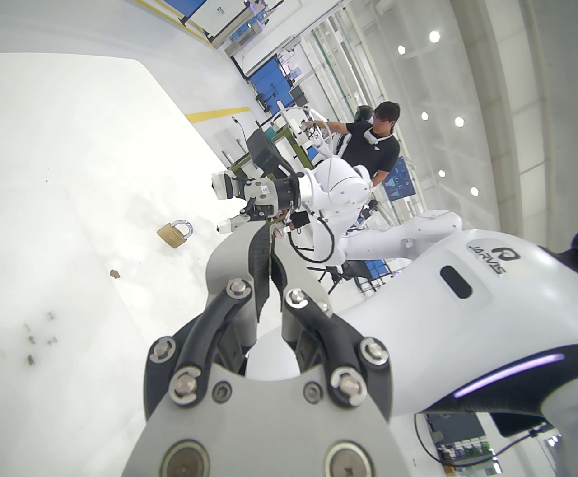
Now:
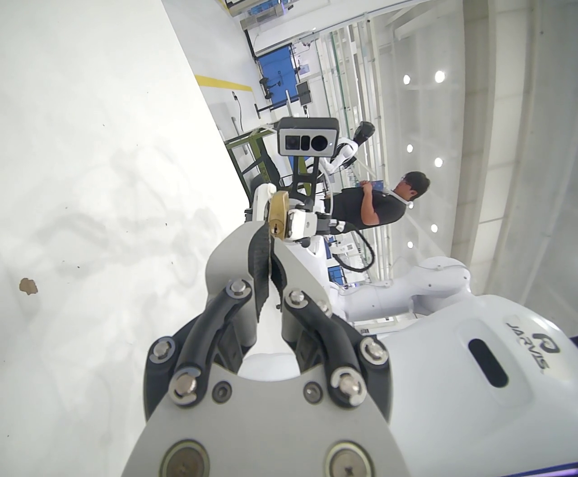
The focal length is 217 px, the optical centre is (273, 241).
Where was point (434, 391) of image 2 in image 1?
[414, 316]
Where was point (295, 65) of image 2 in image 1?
[285, 72]
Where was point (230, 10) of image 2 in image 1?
[212, 44]
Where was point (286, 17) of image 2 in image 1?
[266, 32]
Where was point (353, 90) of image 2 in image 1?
[350, 76]
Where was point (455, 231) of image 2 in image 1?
[498, 188]
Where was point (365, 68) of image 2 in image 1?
[354, 53]
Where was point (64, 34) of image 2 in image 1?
[94, 123]
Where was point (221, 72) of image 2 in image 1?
[221, 101]
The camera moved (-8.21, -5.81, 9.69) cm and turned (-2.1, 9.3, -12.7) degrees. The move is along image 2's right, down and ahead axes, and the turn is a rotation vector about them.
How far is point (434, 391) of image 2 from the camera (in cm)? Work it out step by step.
Same point in image 1: (414, 316)
Lens distortion: too large to triangulate
Estimated depth ≈ 28.0 cm
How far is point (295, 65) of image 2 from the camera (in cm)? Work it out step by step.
Same point in image 1: (285, 72)
Lens distortion: too large to triangulate
Estimated depth ≈ 501.8 cm
